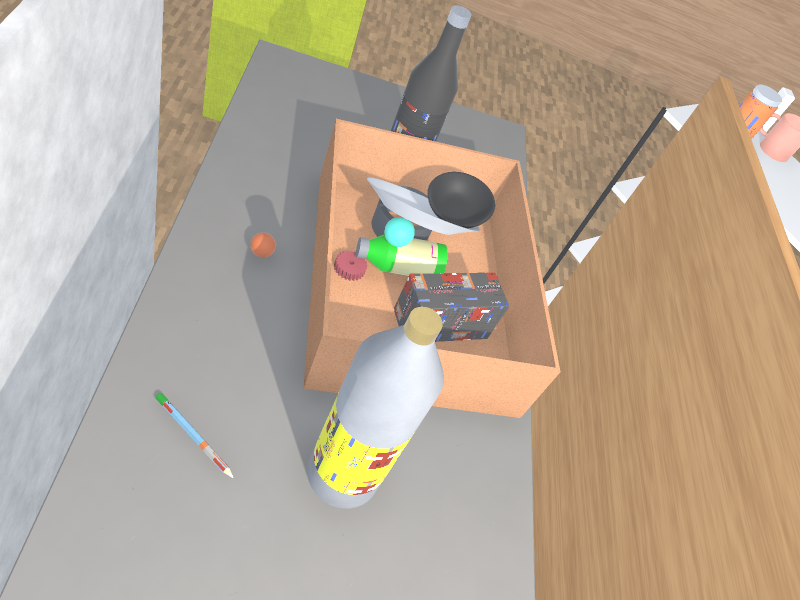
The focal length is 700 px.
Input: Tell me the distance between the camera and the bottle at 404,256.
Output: It's roughly 100.7 cm from the lens.
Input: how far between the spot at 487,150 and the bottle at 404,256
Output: approx 41.0 cm
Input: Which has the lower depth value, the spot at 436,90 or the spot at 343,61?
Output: Pretty sure it's the spot at 436,90.
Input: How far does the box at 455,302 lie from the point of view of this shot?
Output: I'd estimate 93.5 cm.
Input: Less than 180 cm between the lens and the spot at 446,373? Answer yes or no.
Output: Yes
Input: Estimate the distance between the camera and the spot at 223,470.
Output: Approximately 78.1 cm.
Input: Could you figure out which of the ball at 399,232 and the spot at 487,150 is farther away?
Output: It's the spot at 487,150.
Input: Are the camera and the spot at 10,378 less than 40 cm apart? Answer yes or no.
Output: No
